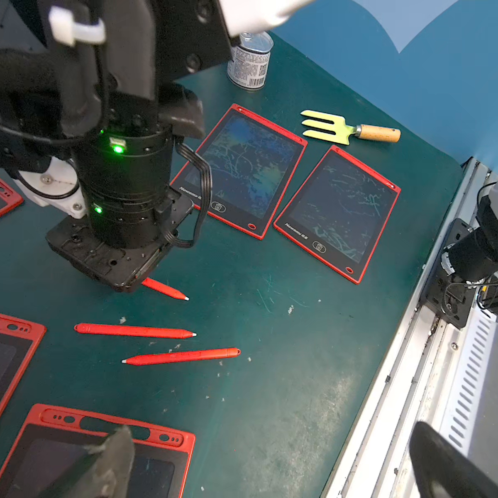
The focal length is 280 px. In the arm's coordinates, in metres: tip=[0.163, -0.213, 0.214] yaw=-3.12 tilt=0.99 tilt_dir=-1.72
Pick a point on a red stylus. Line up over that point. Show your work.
Red stylus: at (230, 351)
Spot straight below the gripper: (219, 434)
Error right in the picture ≈ 0.006 m
Error up in the picture ≈ 0.072 m
Picture right, in the arm's axes = (cos(yaw), sin(yaw)) = (cos(-3.12), sin(-3.12)) = (-1.000, -0.022)
Picture up, in the arm's axes = (-sin(yaw), cos(yaw)) = (0.022, -1.000)
Move = error right × picture right + error up × picture up = 0.006 × (-1.000, -0.022) + 0.072 × (0.022, -1.000) = (-0.004, -0.072) m
Goal = tip + move = (0.163, -0.213) + (-0.004, -0.072) = (0.159, -0.285) m
Length of the move = √((-0.004)² + (-0.072)²) = 0.072 m
Lined up already (within 0.02 m)? 0.072 ≥ 0.02, so no
